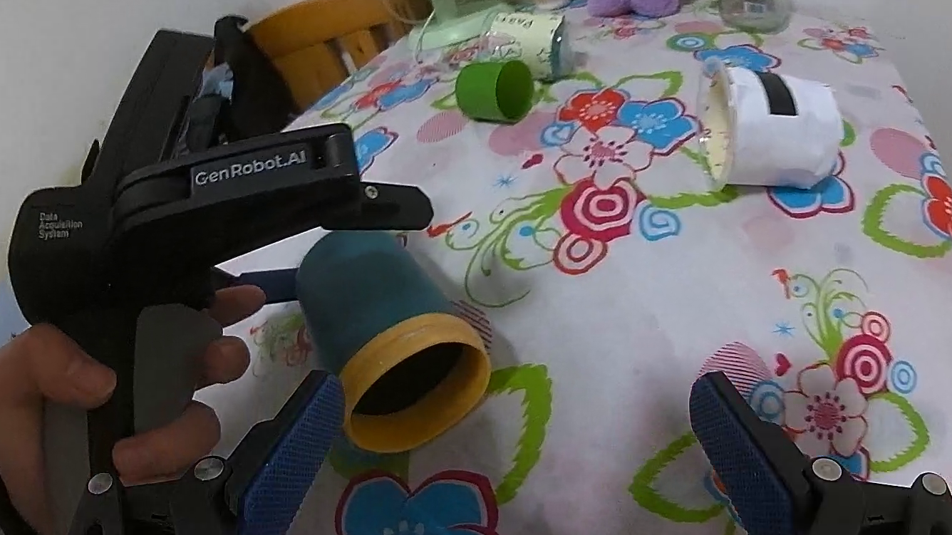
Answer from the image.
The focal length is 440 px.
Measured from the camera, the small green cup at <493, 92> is 32.2cm away.
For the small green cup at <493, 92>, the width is 6.6cm.
